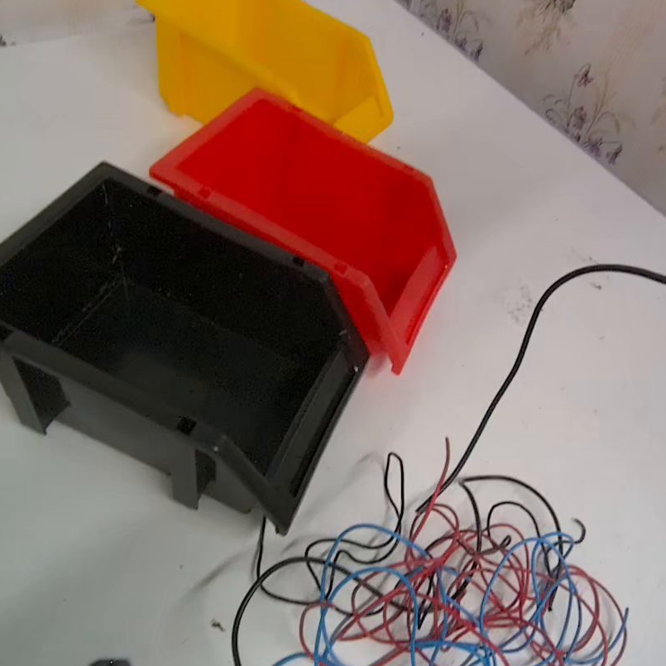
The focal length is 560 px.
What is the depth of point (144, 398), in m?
0.243
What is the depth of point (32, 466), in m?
0.289
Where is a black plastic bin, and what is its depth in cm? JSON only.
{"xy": [162, 333], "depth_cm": 34.9}
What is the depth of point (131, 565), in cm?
27.7
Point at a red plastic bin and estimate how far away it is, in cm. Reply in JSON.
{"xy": [267, 168], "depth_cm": 41.5}
